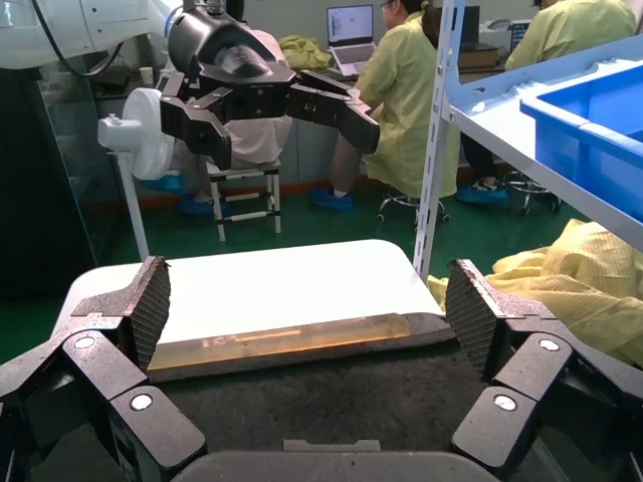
Along the camera's viewing axis, the spot at pixel <447, 204> is 272.0 centimeters out.
The spot at pixel <96, 455> appears at a camera distance of 43.4 centimeters.
From the look of it, the spot at pixel <237, 436> is 45.9 centimeters from the camera.
Between the spot at pixel <206, 370> and the spot at pixel <275, 130>, the object deeper in the scene is the spot at pixel <275, 130>.
